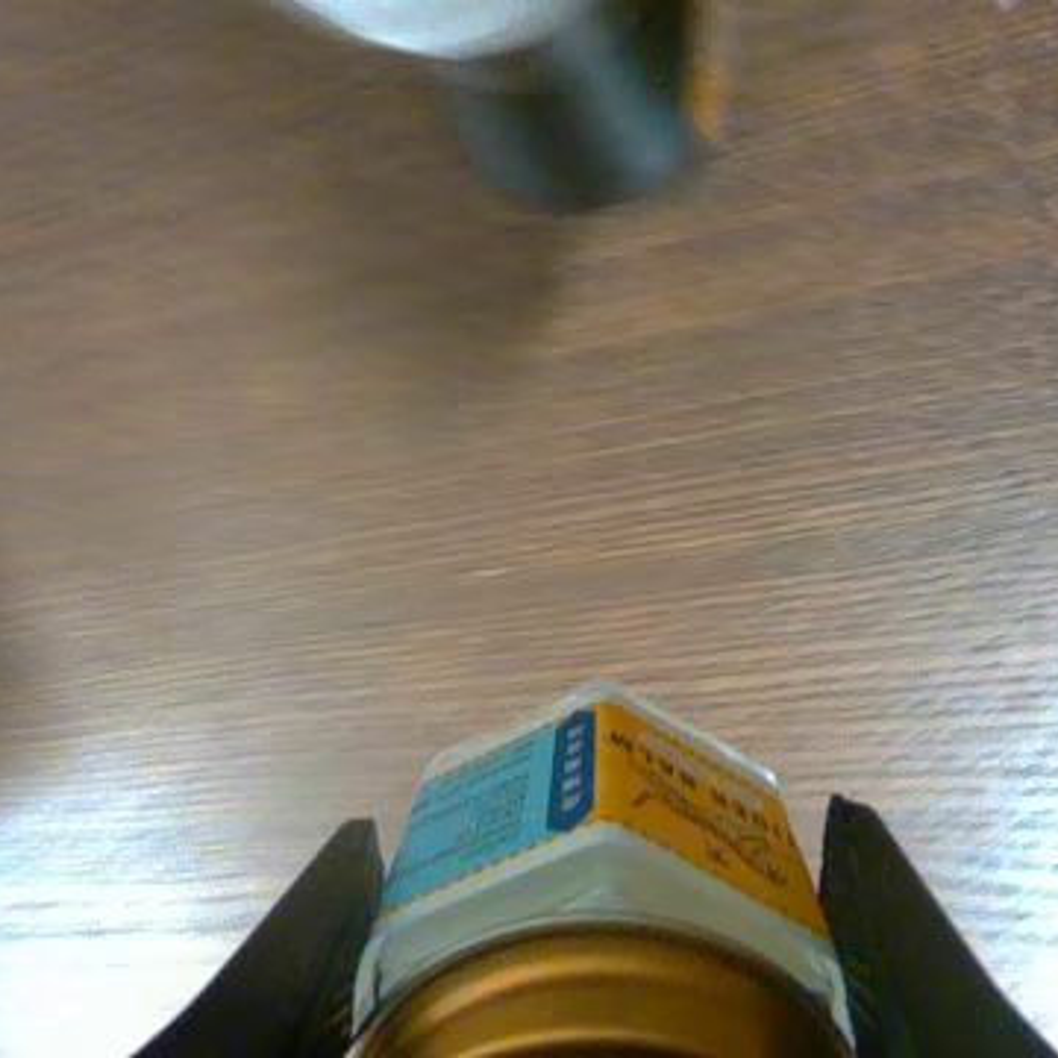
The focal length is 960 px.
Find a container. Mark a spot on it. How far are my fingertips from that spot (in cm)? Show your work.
Where the fingertips would meet: at (542, 875), depth ≈ 9.5 cm
Container: at (601, 921), depth ≈ 6.5 cm
Forward = object depth - fingertip depth = 6.5 - 9.5 = -3.0 cm
Right of the fingertips ≈ 0.4 cm
Down from the fingertips ≈ -0.8 cm
Straight-line distance = √(forward² + right² + down²) = √((-3.0)² + 0.4² + (-0.8)²) = 3.1 cm
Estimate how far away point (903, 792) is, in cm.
18.3
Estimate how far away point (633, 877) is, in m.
0.07
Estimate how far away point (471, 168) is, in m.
0.17
